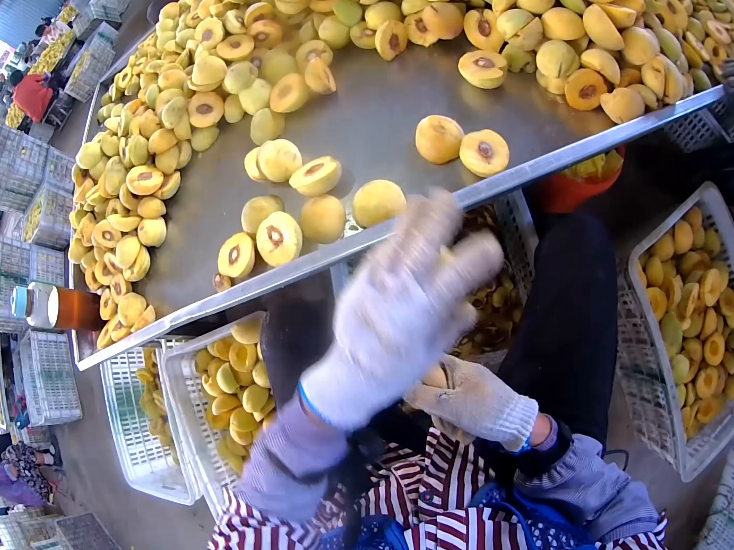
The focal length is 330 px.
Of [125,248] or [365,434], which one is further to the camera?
[125,248]

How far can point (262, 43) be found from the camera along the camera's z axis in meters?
0.48

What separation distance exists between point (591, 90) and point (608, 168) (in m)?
0.26

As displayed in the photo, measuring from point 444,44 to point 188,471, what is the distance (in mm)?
1063

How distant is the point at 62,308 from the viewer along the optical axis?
48.4 centimetres

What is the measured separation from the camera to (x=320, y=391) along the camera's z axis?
9.30 inches

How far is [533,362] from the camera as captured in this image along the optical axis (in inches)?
13.25

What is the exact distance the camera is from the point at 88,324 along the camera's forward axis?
0.57 meters

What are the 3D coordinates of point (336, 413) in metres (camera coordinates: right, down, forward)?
(-0.021, 0.104, 0.229)

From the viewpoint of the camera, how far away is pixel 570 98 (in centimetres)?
34.3

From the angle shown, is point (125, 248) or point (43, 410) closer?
point (125, 248)

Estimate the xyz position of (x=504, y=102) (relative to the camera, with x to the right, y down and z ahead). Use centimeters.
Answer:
(21.2, -25.3, 41.1)

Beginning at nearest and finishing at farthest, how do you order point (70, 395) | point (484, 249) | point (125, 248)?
point (484, 249) → point (125, 248) → point (70, 395)

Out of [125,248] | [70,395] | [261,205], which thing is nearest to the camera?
[261,205]

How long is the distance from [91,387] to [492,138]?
191.0cm

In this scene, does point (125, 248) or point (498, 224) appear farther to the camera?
point (498, 224)

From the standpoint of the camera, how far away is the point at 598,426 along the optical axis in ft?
0.97

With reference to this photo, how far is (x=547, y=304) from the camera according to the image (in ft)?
1.08

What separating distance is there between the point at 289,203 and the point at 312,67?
0.22 m

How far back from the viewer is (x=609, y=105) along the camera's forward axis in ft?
1.01

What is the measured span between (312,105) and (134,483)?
3.731 feet

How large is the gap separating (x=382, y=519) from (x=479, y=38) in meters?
0.66

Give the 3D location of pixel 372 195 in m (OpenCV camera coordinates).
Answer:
(0.008, -0.097, 0.392)
